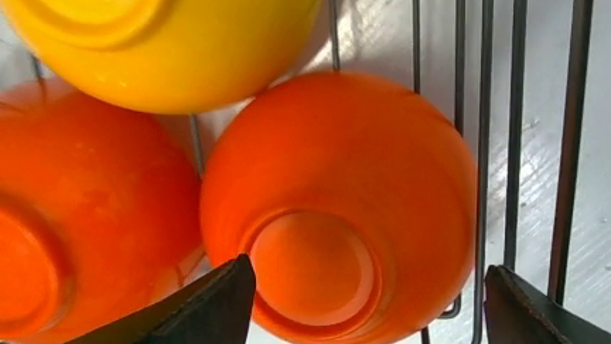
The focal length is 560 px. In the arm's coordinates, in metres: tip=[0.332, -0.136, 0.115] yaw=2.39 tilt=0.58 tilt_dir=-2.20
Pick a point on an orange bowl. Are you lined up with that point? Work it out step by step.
Orange bowl: pixel (340, 180)
Where the gripper would land: (377, 244)
Offset right in the picture ≈ -0.012 m
Offset up in the picture ≈ 0.017 m
Picture right, in the arm's axes = (cos(yaw), sin(yaw)) = (cos(2.39), sin(2.39)) = (-0.731, 0.683)
Picture up, in the arm's axes = (-sin(yaw), cos(yaw)) = (-0.683, -0.731)
Move = offset right × picture right + offset up × picture up = -0.012 × (-0.731, 0.683) + 0.017 × (-0.683, -0.731) = (-0.003, -0.021) m
Target = tip + move = (0.332, -0.136) + (-0.003, -0.021) = (0.329, -0.157) m
Distance to move = √((-0.003)² + (-0.021)²) = 0.021 m
Lined up (within 0.02 m)? 0.021 ≥ 0.02, so no
